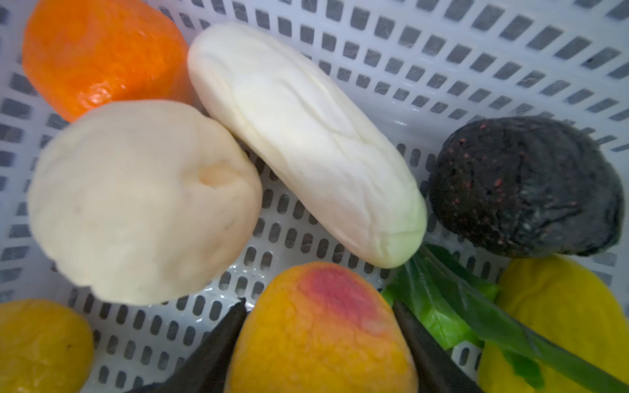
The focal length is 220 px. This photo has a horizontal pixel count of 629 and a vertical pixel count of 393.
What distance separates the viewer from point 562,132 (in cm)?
7.9

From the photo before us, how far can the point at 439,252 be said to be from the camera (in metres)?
0.102

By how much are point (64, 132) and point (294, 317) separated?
0.086m

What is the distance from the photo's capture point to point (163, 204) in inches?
2.45

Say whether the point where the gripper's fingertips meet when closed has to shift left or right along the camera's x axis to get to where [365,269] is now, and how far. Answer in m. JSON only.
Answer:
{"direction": "right", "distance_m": 0.029}

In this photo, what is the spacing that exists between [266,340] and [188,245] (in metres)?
0.035

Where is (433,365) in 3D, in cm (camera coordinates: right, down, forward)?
(3.3, 4.7, 6.3)

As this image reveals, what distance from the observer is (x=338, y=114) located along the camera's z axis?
3.34 inches

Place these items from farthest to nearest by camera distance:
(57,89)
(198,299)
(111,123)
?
1. (198,299)
2. (57,89)
3. (111,123)

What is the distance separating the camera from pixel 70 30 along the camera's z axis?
0.081 meters

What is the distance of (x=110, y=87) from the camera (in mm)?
84

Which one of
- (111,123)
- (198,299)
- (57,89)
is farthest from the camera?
(198,299)

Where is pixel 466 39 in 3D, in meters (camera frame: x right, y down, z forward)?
(0.055, -0.052, 0.082)

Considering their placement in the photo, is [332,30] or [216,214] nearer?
[216,214]

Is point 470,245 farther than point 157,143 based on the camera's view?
Yes

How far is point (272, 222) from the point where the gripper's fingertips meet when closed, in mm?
52

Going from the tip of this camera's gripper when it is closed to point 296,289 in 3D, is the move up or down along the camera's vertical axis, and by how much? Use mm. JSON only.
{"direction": "up", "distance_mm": 20}

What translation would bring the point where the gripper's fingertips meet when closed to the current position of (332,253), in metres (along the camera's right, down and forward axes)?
(0.010, -0.016, 0.032)

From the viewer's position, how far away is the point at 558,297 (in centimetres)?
9.6

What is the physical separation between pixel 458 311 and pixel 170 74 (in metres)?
0.153

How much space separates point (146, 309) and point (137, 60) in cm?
11.7

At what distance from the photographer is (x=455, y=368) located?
0.061 metres

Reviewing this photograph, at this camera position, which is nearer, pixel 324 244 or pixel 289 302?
pixel 289 302

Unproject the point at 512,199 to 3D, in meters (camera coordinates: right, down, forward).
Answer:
(0.068, 0.003, 0.077)

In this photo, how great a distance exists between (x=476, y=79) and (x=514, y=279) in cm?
9.3

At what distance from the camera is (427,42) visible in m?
0.087

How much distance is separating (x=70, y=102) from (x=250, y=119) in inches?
2.75
